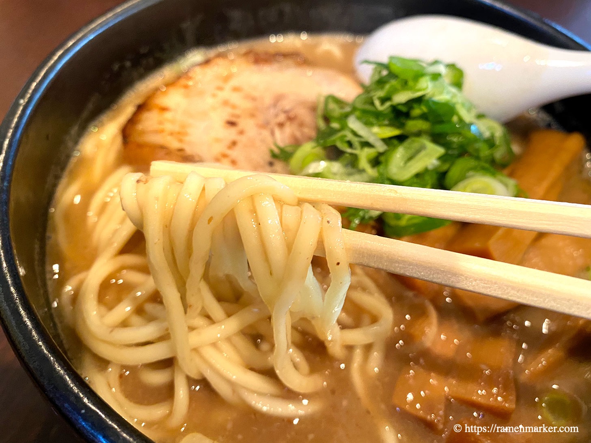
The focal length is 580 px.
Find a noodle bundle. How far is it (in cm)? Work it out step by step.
Pixel: (220, 293)
Endpoints: (73, 277), (390, 317)
Size in the image = sqrt((390 - 73)**2 + (317 - 277)**2) = 320 px
Real size ~ 8.0 cm
Distance = focal length * real size / size in the image = 580 * 8.0 / 320 = 14.5 cm
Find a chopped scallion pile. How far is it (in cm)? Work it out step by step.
Pixel: (407, 140)
Endpoints: (278, 147), (508, 142)
Size in the image = sqrt((508 - 278)**2 + (147 - 142)**2) = 230 px
Real size ~ 7.2 cm
Distance = focal length * real size / size in the image = 580 * 7.2 / 230 = 18.2 cm
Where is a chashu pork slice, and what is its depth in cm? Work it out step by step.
Pixel: (233, 112)
Endpoints: (125, 138), (356, 82)
Size in the image = sqrt((356 - 125)**2 + (138 - 82)**2) = 238 px
Real size ~ 8.3 cm
Distance = focal length * real size / size in the image = 580 * 8.3 / 238 = 20.2 cm
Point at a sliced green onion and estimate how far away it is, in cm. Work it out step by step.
Pixel: (409, 224)
Endpoints: (383, 225), (450, 222)
Size in the image = sqrt((450 - 383)**2 + (225 - 222)**2) = 67 px
Real size ~ 1.9 cm
Distance = focal length * real size / size in the image = 580 * 1.9 / 67 = 16.4 cm
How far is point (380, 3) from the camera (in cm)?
23.7
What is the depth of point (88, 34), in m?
0.184
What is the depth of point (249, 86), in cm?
21.1
